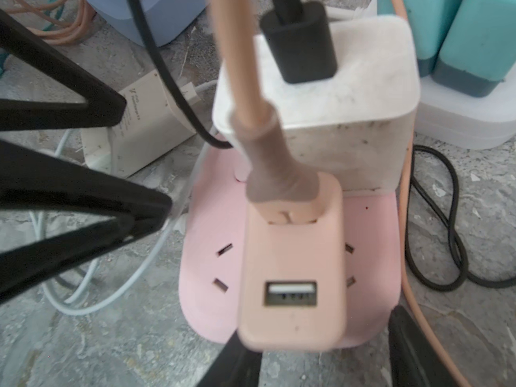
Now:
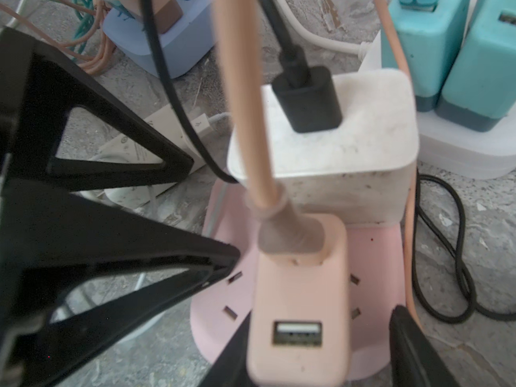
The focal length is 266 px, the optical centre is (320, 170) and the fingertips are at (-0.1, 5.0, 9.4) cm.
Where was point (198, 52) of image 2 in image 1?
[184, 20]
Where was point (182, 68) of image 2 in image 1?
[167, 37]
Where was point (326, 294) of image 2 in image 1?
[320, 254]
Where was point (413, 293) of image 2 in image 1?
[406, 262]
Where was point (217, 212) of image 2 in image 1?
[205, 181]
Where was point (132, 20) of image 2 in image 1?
out of view
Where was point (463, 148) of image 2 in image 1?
[459, 115]
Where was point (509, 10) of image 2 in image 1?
out of view
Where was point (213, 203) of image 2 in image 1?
[201, 172]
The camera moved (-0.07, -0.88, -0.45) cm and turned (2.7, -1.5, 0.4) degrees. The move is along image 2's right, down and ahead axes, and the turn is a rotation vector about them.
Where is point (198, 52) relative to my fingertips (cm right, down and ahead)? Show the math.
Match in image 1: (184, 20)
Lens distortion: small
Corrected for the turn = (184, 20) rotated by (-2.7, 1.5, -0.4) degrees = (195, 39)
Parallax in y = 39 - 52 = -13 px
Pixels from centre = 39 - 170 = -131 px
Depth = (focal length * move down - pixels from centre * move ahead) / parallax = (266 * (-0.88) - (-131) * (-0.45)) / (-13) = (-234.08 - 58.95) / (-13) = -293.03 / (-13) = 22.5 cm
Right of the camera ≈ -10.2 cm
Down from the camera ≈ -9.4 cm
From the fingertips = (right, down, depth) - fingertips = (-10.2, -9.4, 22.5) - (-0.1, 5.0, 9.4) = (-10.1, -14.4, 13.1) cm
Would closing now pinch that exact spot? no
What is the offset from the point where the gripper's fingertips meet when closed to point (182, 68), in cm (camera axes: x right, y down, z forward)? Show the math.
Match in image 1: (167, 37)
Lens distortion: small, but non-square pixels can throw off triangulation
Depth by eye ≈ 22.3 cm
Right of the camera ≈ -11.5 cm
Down from the camera ≈ -8.0 cm
From the fingertips = (right, down, depth) - fingertips = (-11.5, -8.0, 22.3) - (-0.1, 5.0, 9.4) = (-11.4, -13.0, 12.9) cm
Would closing now pinch that exact spot? no
